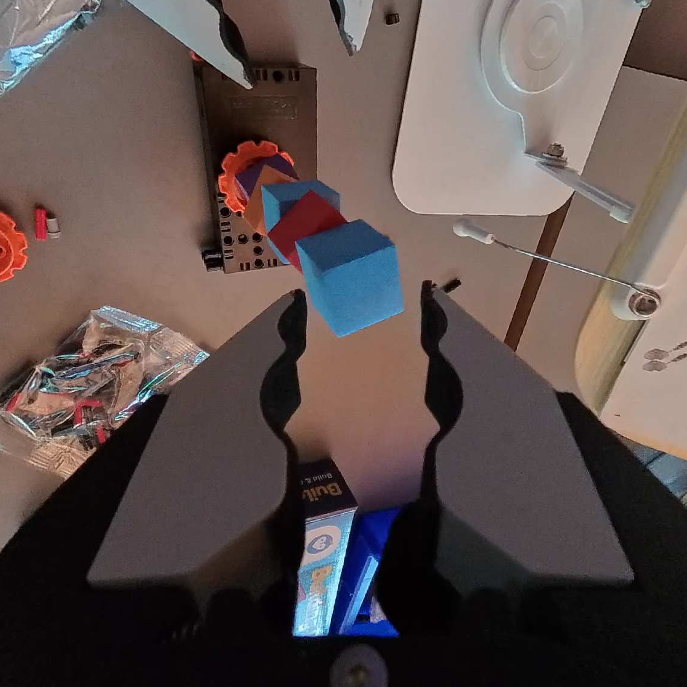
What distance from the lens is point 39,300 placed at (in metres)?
0.274

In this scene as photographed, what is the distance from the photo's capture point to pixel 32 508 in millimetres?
343

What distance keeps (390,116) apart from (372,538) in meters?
0.371

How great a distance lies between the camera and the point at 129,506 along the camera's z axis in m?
0.072

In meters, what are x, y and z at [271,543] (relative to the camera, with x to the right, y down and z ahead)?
(-0.010, 0.029, 0.070)

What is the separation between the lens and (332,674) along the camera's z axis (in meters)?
0.050

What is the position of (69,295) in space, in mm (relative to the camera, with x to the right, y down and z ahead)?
(-152, -27, 279)

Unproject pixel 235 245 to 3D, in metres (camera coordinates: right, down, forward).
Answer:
(-0.060, -0.055, 0.276)

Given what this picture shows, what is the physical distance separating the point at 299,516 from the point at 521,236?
1.191ft

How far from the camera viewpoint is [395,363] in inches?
16.07

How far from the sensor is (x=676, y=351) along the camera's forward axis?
20.7 cm

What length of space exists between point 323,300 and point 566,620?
0.109 meters

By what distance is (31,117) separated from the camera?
0.231 m

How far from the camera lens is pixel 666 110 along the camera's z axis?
378mm

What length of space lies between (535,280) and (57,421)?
1.236ft

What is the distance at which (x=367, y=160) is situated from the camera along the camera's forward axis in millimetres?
304
